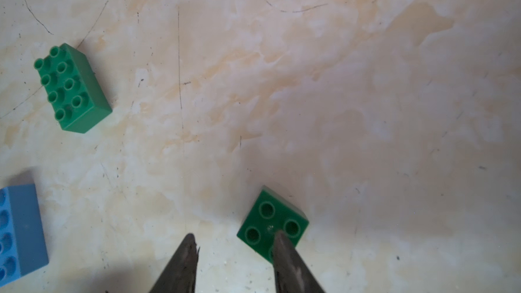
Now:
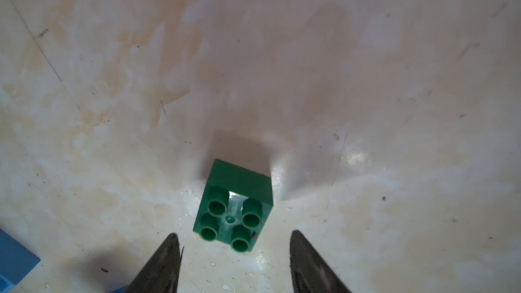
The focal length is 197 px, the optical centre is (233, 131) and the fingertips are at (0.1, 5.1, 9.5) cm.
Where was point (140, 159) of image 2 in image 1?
[207, 175]
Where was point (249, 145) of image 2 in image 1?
[294, 182]
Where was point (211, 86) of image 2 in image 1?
[277, 136]
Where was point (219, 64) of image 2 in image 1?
[285, 124]
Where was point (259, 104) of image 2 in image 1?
[305, 154]
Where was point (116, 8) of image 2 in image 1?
[235, 82]
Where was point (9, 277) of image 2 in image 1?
[22, 265]
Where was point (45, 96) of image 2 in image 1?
[164, 115]
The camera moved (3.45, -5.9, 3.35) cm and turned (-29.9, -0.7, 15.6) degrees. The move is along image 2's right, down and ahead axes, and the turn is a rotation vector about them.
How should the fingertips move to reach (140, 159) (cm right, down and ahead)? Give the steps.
In image 1: (207, 175)
Lens distortion: small
Corrected for the turn = (207, 175) rotated by (29.9, 0.7, -15.6) degrees = (208, 76)
Parallax in y = 76 - 159 = -83 px
Pixels from centre = 76 - 131 = -55 px
Depth = (focal length * move down - pixels from centre * move ahead) / parallax = (197 * (-5.9) - (-55) * 3.35) / (-83) = (-1162.3 - (-184.25)) / (-83) = -978.05 / (-83) = 11.8 cm
Right of the camera = (x - centre x) * depth / focal length = (140 - 233) * 11.8 / 197 = -5.6 cm
Down from the camera = (y - centre y) * depth / focal length = (159 - 131) * 11.8 / 197 = 1.7 cm
Offset = (right, down, depth) - fingertips = (-5.6, 1.7, 11.8) - (0.1, 5.1, 9.5) = (-5.7, -3.4, 2.3) cm
Between the fingers? no
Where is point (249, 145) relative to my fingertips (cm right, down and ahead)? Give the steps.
In image 1: (294, 182)
Lens distortion: small
Corrected for the turn = (294, 182) rotated by (29.9, 0.7, -15.6) degrees = (296, 58)
Parallax in y = 58 - 145 = -87 px
Pixels from centre = 58 - 131 = -73 px
Depth = (focal length * move down - pixels from centre * move ahead) / parallax = (197 * (-5.9) - (-73) * 3.35) / (-87) = (-1162.3 - (-244.55)) / (-87) = -917.75 / (-87) = 10.5 cm
Right of the camera = (x - centre x) * depth / focal length = (249 - 233) * 10.5 / 197 = 0.9 cm
Down from the camera = (y - centre y) * depth / focal length = (145 - 131) * 10.5 / 197 = 0.7 cm
Offset = (right, down, depth) - fingertips = (0.9, 0.7, 10.5) - (0.1, 5.1, 9.5) = (0.8, -4.4, 1.0) cm
Between the fingers? no
